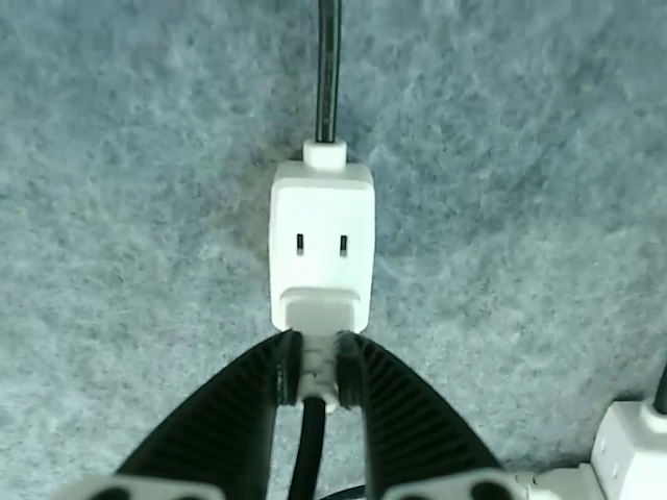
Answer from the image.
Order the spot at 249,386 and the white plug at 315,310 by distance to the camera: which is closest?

the spot at 249,386

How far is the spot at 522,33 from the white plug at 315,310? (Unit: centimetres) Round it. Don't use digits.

nine centimetres

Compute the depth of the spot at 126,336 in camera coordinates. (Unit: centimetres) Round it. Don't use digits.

fifteen centimetres

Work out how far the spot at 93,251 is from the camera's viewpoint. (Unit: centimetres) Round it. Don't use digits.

fourteen centimetres

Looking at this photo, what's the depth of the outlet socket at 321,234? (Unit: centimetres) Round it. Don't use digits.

thirteen centimetres

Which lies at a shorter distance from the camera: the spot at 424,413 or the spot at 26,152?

the spot at 424,413

